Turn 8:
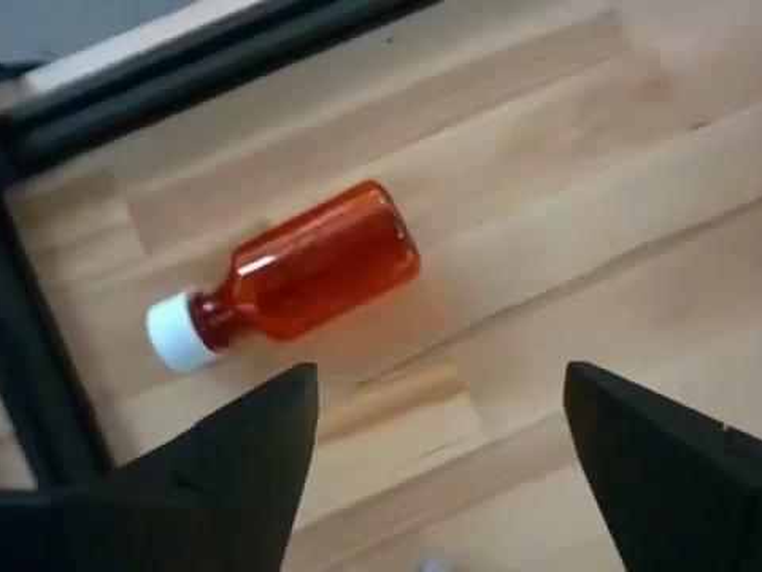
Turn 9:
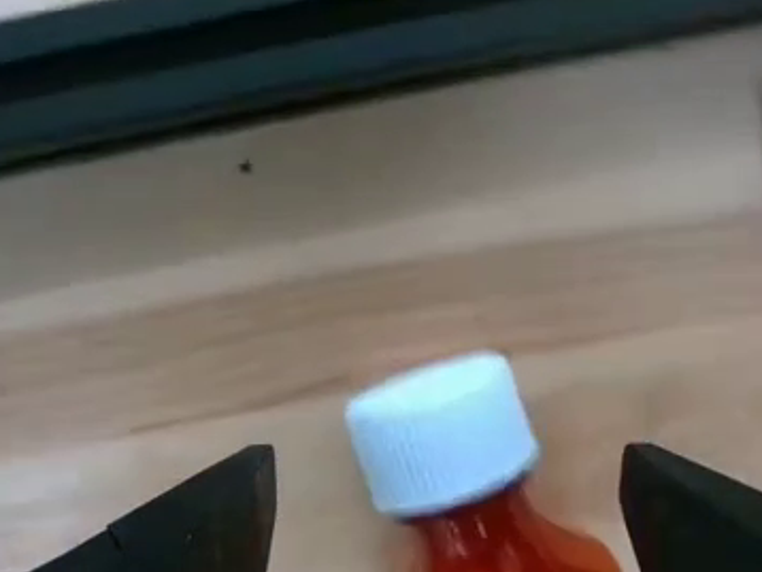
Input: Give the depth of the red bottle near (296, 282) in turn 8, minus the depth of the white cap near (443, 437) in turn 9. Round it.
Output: 3 inches
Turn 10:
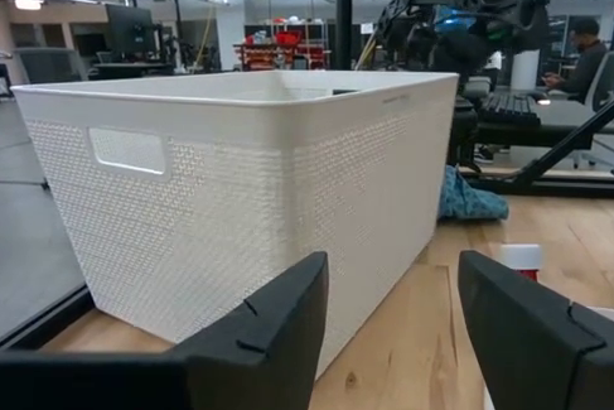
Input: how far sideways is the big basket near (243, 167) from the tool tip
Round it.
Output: 3 inches left
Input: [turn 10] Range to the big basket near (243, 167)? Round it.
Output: 9 inches
